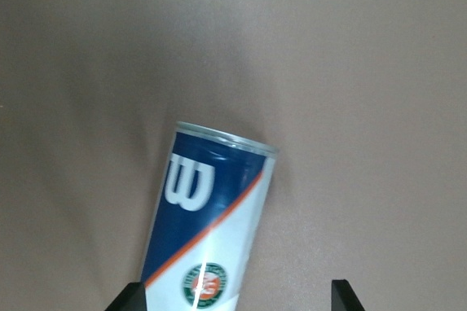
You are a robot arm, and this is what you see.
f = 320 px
1. In the wrist image, what vertical offset does the can at 210,247 have from the end effector's pointing axis? Answer in inches.
0.5 in up
2. sideways move needed to align with the can at 210,247? Answer in inches.
0.7 in to the left
3. How far forward along the gripper's pointing direction does the can at 210,247 sit relative to the gripper's fingertips? Answer in inches.
about 1.0 in
